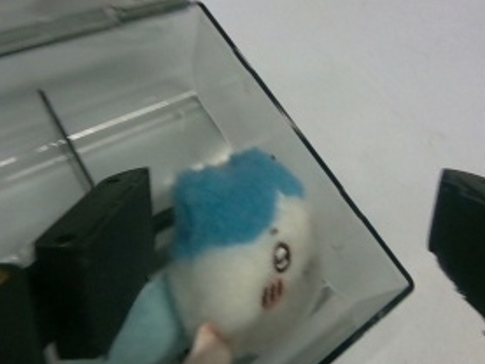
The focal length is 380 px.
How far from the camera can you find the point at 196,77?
16.7 centimetres

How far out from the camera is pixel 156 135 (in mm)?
162

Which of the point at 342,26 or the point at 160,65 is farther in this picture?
the point at 342,26

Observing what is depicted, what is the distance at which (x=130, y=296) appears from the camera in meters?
0.080

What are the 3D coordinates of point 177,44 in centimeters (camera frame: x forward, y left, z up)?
(15.1, 2.6, 5.4)

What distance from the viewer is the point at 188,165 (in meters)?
0.159

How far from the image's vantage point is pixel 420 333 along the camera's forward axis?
0.489ft

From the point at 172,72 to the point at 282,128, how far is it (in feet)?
0.253

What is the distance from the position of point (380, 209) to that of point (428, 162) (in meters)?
0.043

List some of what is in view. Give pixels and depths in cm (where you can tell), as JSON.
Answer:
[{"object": "plush toy", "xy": [240, 249], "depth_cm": 9.5}, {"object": "clear box", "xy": [342, 212]}]

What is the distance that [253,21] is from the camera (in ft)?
0.679

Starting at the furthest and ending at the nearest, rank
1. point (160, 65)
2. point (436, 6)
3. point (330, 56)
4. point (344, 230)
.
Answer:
point (436, 6) > point (330, 56) > point (160, 65) > point (344, 230)

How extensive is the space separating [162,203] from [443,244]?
3.93 inches

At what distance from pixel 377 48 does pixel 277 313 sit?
0.591 ft

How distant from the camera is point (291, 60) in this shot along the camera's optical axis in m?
0.200

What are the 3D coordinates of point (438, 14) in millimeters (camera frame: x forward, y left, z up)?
(251, -134, 114)

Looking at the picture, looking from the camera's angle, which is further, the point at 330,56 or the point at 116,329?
the point at 330,56

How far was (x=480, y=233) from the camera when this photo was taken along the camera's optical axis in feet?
0.248
